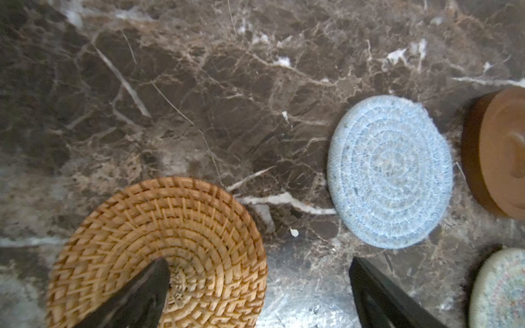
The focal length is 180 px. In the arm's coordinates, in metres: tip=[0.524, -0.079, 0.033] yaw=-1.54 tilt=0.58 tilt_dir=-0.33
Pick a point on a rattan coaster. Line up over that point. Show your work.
Rattan coaster: pixel (159, 241)
Where the gripper would land: (252, 258)
Gap right in the picture ≈ -0.051 m
Gap up in the picture ≈ 0.014 m
Picture right, in the arm's axes = (cos(yaw), sin(yaw)) = (cos(-1.54), sin(-1.54)) = (0.031, -1.000)
Picture up, in the arm's axes = (-sin(yaw), cos(yaw)) = (1.000, 0.031)
Move = gap right × picture right + gap up × picture up = -0.051 × (0.031, -1.000) + 0.014 × (1.000, 0.031) = (0.012, 0.051) m
Target = tip + move = (0.524, -0.079) + (0.012, 0.051) = (0.536, -0.028) m
Length of the move = √(0.012² + 0.051²) = 0.052 m
Lined up to begin with (within 0.02 m)? 0.052 ≥ 0.02, so no
